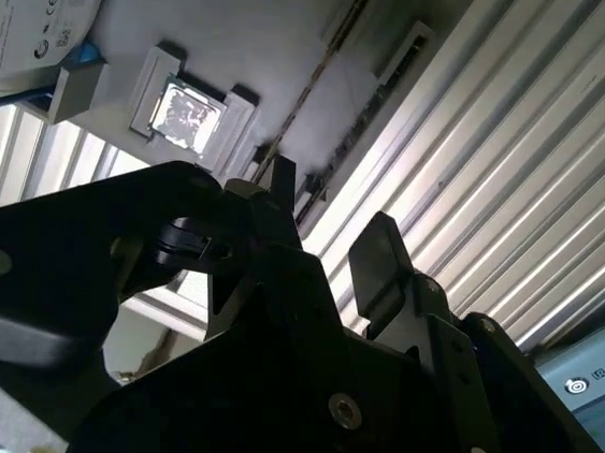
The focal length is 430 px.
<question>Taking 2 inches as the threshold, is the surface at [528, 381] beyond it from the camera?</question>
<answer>Yes</answer>
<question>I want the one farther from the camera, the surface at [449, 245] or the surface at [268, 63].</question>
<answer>surface at [449, 245]</answer>
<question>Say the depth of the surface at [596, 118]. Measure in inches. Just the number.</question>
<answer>9.8</answer>
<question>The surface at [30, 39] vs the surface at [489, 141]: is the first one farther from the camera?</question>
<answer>No</answer>
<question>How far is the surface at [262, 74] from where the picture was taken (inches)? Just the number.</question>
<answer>9.6</answer>
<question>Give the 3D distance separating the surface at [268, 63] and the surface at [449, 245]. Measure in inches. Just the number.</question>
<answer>6.8</answer>
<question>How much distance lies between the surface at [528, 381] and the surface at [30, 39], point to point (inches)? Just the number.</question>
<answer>9.2</answer>
